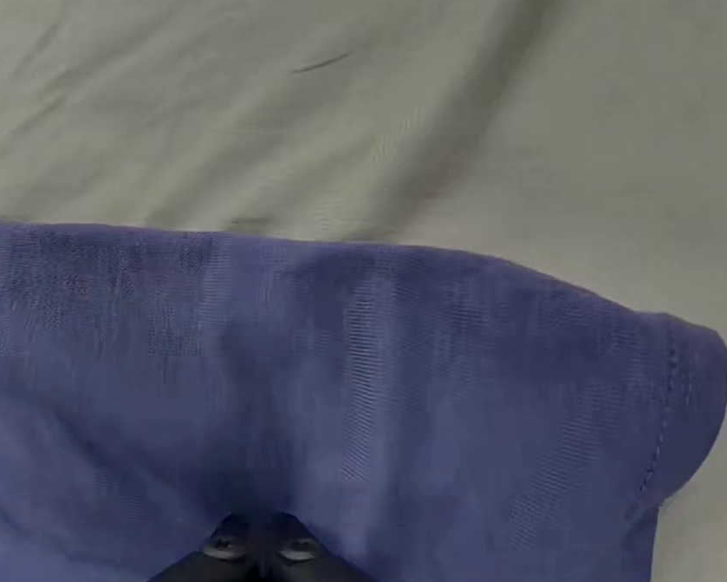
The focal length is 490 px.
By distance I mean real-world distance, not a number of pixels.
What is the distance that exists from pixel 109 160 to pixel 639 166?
7.53 inches

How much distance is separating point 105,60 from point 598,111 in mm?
224

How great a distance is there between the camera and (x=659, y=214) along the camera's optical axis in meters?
0.123

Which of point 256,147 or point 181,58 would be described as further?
point 181,58

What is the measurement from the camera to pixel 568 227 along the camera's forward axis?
128 mm

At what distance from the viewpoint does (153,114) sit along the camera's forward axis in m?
0.182

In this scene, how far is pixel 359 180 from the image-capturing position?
14.5 cm

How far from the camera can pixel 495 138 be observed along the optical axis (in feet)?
0.462

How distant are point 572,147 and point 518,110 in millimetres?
20

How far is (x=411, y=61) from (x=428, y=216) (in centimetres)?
6.1

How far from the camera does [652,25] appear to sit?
0.146m

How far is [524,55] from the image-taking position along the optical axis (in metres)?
0.149

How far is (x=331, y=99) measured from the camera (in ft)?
0.526

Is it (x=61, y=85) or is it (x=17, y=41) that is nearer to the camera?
(x=61, y=85)

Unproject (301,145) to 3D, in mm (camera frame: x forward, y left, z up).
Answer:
(156, 19, 48)

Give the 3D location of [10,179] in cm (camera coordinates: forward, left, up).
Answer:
(19.5, 17.0, 5.8)

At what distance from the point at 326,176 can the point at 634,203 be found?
9.1cm

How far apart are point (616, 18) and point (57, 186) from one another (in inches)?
9.25

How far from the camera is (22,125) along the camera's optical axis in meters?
0.210

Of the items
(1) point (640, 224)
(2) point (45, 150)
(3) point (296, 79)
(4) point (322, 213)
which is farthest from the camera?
(2) point (45, 150)

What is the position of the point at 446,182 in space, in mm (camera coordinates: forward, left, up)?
(139, -24, 31)

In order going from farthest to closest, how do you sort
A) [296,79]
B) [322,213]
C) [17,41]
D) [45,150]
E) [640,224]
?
[17,41], [45,150], [296,79], [322,213], [640,224]

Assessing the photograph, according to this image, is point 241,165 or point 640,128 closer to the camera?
point 640,128
